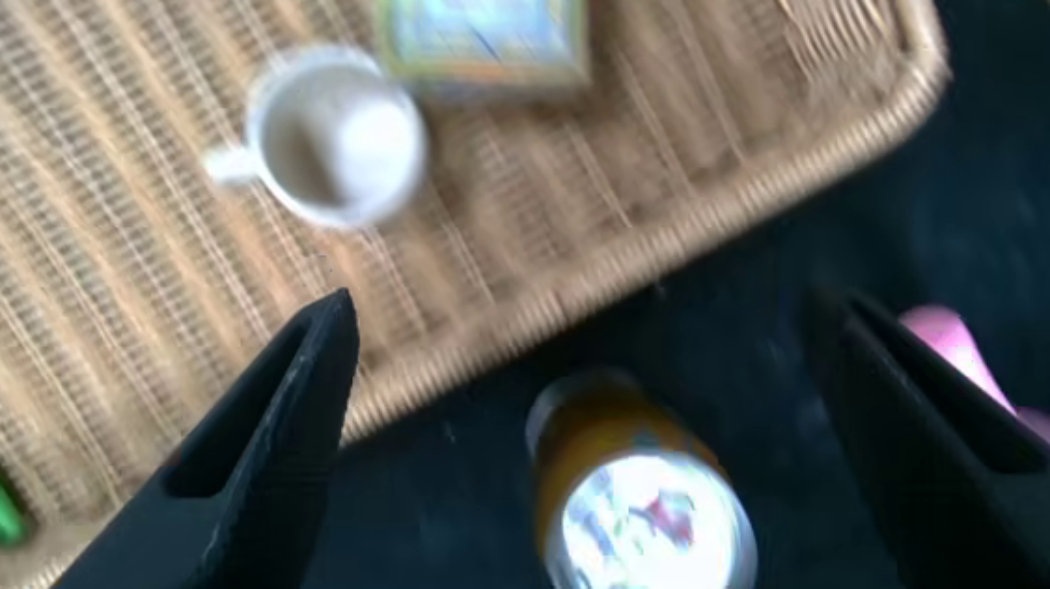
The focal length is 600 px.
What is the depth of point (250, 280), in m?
0.241
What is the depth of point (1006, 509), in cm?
6.9
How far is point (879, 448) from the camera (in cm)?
9.5
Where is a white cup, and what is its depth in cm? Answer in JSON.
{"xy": [334, 150], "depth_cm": 21.6}
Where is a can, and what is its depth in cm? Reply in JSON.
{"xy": [648, 550], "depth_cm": 17.6}
